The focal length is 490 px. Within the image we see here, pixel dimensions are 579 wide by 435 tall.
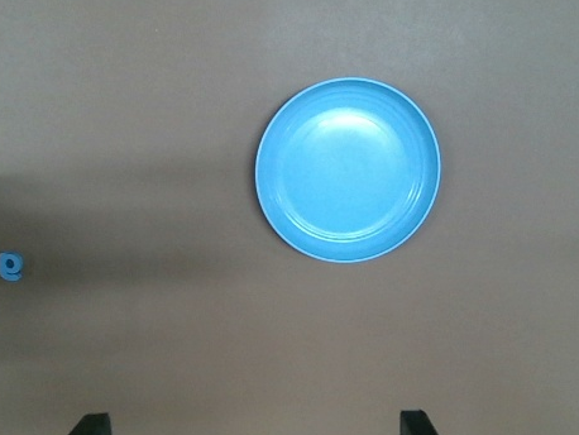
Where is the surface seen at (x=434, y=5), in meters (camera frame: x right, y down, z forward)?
(0.148, -0.216, 0.507)

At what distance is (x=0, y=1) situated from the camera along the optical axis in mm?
496

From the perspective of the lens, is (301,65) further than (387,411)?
No

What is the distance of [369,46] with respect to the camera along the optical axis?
0.52 m

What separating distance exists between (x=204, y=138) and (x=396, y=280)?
0.28m

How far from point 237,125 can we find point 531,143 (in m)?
0.33

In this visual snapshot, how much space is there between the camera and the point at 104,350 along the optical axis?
0.59m

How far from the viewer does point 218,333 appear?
1.935ft

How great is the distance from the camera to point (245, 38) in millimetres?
510

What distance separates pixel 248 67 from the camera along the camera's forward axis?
51.7 cm

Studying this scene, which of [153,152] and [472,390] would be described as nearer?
[153,152]

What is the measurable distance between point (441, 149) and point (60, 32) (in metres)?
0.42

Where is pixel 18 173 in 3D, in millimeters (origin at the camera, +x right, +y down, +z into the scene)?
(-298, -48, 537)

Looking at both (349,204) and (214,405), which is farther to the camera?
(214,405)

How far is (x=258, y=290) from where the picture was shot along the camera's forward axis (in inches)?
22.75

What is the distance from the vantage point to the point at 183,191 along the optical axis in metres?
0.55

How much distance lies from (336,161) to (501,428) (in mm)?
422

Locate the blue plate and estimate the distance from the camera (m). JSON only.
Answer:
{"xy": [349, 170], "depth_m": 0.543}
